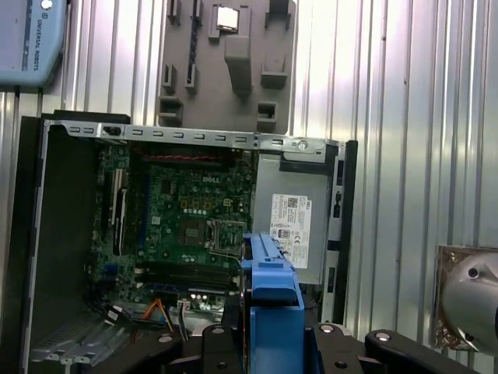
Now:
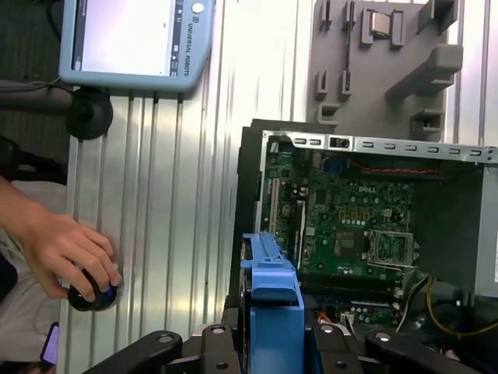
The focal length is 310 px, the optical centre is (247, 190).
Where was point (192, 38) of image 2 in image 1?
[41, 34]
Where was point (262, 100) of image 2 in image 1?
[116, 94]
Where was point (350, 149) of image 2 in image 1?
[121, 137]
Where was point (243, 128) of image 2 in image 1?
[23, 117]
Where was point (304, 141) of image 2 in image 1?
[78, 129]
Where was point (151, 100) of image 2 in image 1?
[13, 94]
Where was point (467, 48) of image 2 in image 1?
[316, 42]
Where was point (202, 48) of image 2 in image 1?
[52, 44]
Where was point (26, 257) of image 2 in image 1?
out of view
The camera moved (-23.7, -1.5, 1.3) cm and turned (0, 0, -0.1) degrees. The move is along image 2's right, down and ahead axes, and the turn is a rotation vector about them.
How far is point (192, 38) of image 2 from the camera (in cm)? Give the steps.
Same point in image 1: (41, 34)
Lens distortion: small
Without the rotation = (41, 34) rotated by (0, 0, 0.1) degrees = (41, 34)
Shift in x = 41 - 192 = -151 px
Pixels from centre = 41 - 247 = -206 px
Depth = (focal length * move right - pixels from centre * move ahead) / shift = (310 * (-23.7) - (-206) * 1.3) / (-151) = (-7347 - (-267.8)) / (-151) = -7079.2 / (-151) = 46.9 cm
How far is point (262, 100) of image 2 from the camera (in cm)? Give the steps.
Same point in image 1: (116, 94)
Lens distortion: small
Without the rotation = (116, 94) rotated by (0, 0, 0.1) degrees = (116, 94)
Shift in x = 116 - 262 = -146 px
Pixels from centre = 116 - 247 = -131 px
Depth = (focal length * move right - pixels from centre * move ahead) / shift = (310 * (-23.7) - (-131) * 1.3) / (-146) = (-7347 - (-170.3)) / (-146) = -7176.7 / (-146) = 49.2 cm
